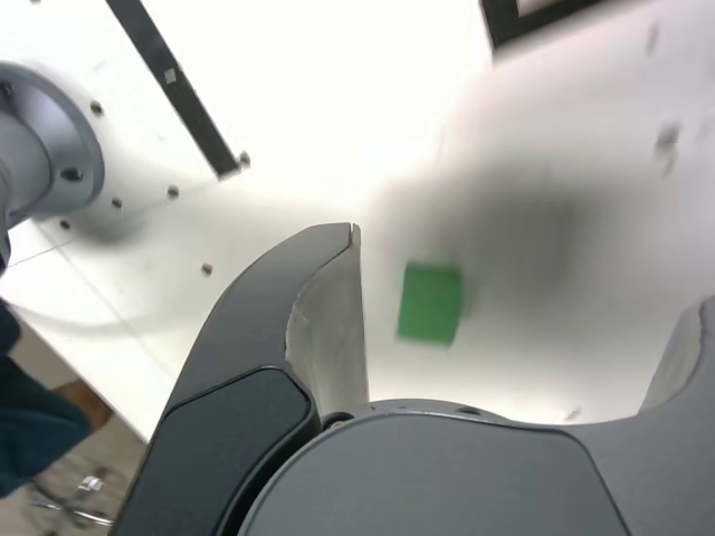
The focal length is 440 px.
Roughly how much farther back than the green cube at (430, 303) is the point at (44, 315), in inches?
3.4 in

how far behind the point at (32, 171), depth-wise, is the point at (400, 381), in inches?
4.1 in

depth of the point at (596, 137)
Measure in inches.
9.6 in

Tell me which of the point at (113, 248) and the point at (399, 202) is more distant from the lens.
the point at (113, 248)

Tell me the distance between the green cube at (430, 303) and the point at (44, 315). Measure in inches.
14.4 in

